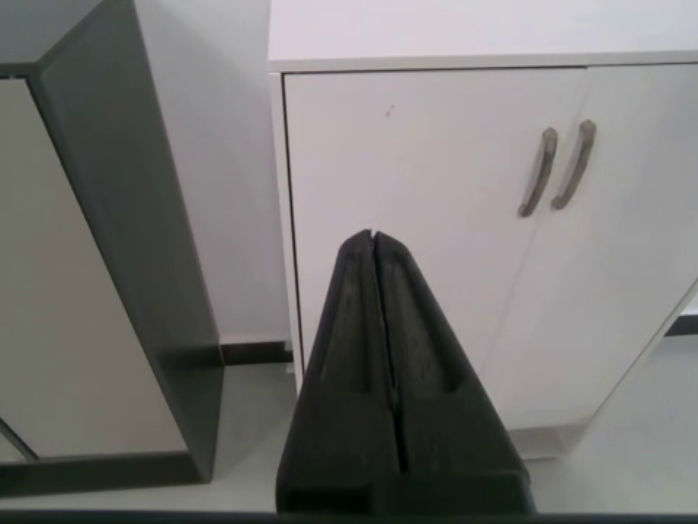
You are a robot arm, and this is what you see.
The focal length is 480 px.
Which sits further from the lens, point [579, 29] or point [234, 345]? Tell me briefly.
It would be point [234, 345].
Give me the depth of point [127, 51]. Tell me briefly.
58 cm, roughly.
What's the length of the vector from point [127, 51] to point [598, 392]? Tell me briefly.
The distance is about 88 cm.
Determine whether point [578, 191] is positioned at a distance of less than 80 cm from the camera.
Yes
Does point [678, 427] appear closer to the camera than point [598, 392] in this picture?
No
